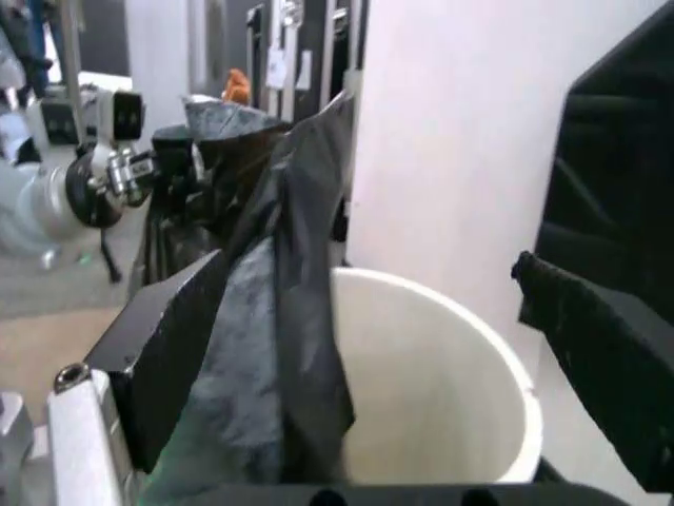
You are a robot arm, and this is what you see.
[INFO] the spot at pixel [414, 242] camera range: 0.84 meters
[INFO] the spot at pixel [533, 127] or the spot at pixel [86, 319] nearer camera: The spot at pixel [533, 127]
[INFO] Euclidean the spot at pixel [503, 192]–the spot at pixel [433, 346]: 0.32 meters
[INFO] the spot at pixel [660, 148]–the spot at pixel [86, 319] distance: 1.06 meters
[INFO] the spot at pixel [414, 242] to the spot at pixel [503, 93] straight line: 0.33 meters
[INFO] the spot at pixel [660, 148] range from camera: 0.37 meters
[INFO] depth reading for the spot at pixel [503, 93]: 0.59 meters
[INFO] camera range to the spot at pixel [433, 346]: 0.38 meters
